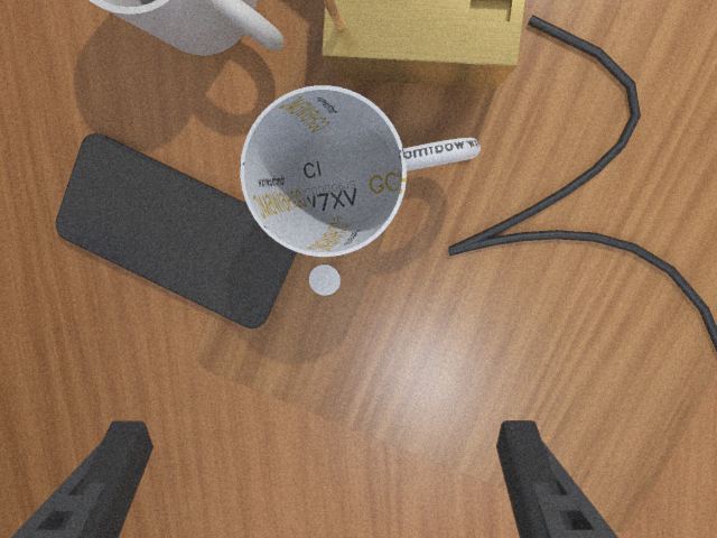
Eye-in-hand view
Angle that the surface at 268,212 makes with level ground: 89°
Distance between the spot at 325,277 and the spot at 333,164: 7.1 cm
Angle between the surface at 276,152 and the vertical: 3°
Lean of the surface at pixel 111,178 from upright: 90°
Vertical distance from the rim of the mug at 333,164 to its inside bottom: 9.0 cm
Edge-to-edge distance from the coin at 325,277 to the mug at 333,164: 2.8 cm
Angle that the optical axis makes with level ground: 78°
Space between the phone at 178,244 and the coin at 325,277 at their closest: 1.3 cm
